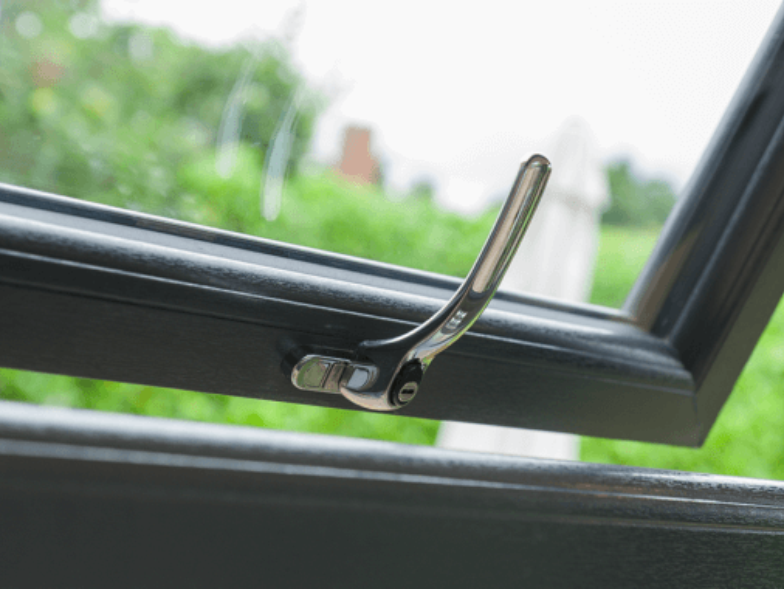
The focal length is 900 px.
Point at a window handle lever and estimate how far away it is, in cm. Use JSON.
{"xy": [420, 344], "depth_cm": 33.3}
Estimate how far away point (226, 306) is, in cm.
33.3
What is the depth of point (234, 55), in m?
0.377
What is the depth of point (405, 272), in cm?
40.7
